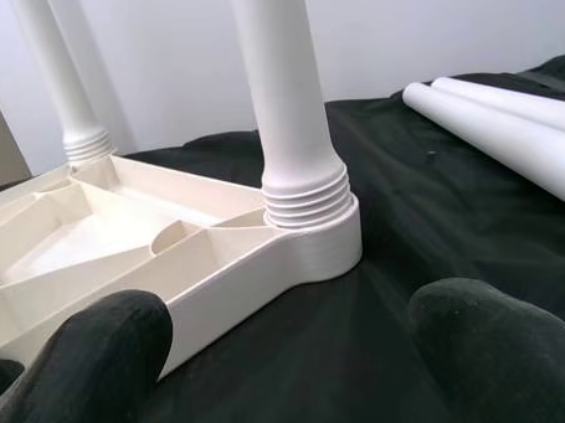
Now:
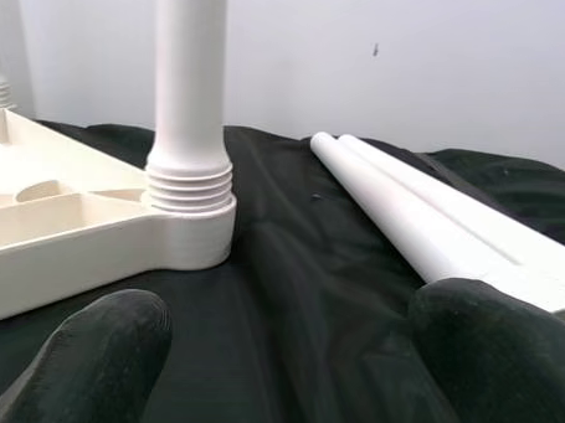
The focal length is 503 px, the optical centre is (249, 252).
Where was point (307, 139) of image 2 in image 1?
[397, 94]
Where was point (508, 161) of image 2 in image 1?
out of view
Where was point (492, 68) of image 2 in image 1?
out of view
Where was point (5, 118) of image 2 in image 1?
[112, 165]
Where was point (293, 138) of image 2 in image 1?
[382, 97]
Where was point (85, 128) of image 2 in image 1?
[182, 147]
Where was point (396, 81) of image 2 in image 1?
[478, 3]
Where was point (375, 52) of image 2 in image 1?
out of view
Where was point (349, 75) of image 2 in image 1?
[425, 14]
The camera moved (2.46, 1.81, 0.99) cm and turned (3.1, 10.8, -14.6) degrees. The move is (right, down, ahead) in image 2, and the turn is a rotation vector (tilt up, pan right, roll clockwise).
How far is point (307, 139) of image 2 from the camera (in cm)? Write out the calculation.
Same point in image 1: (397, 94)
Lens distortion: small
Corrected for the turn = (397, 94) rotated by (-3.1, -10.8, 14.6) degrees = (327, 157)
Shift in x = 327 - 307 = 20 px
Pixels from centre = 327 - 249 = 78 px
Depth = (focal length × move right - pixels from centre × move ahead) / shift = (503 × 2.46 - 78 × 0.99) / 20 = (1237.38 - 77.22) / 20 = 1160.16 / 20 = 58.0 cm
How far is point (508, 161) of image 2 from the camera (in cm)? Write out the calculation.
Same point in image 1: out of view, so can't triangulate
Depth by eye ≈ 54.0 cm
